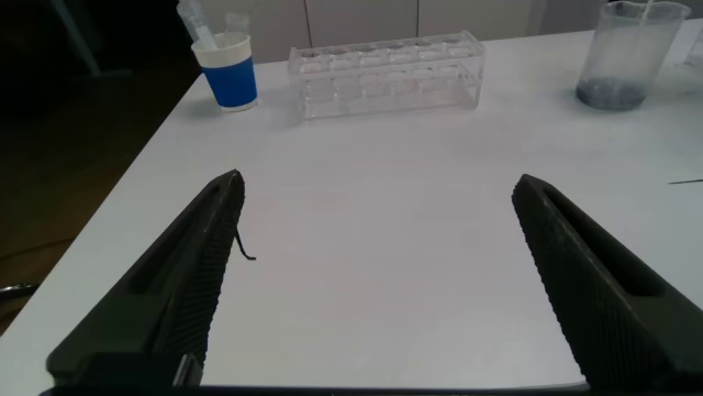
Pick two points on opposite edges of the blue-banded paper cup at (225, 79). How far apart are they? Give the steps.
Physical size ≈ 8.7 cm
Endpoints: (221, 47), (229, 110)
Size in the image = sqrt((229 - 221)^2 + (110 - 47)^2) = 64 px
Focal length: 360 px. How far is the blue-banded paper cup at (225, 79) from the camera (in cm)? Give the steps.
Depth = focal length * physical size / size in the image = 360 * 8.7 / 64 = 48.9 cm
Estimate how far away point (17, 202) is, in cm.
173.6
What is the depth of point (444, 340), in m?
0.23
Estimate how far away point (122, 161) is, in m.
1.93
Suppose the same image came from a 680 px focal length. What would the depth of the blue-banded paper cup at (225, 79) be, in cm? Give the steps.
Depth = focal length * physical size / size in the image = 680 * 8.7 / 64 = 92.4 cm
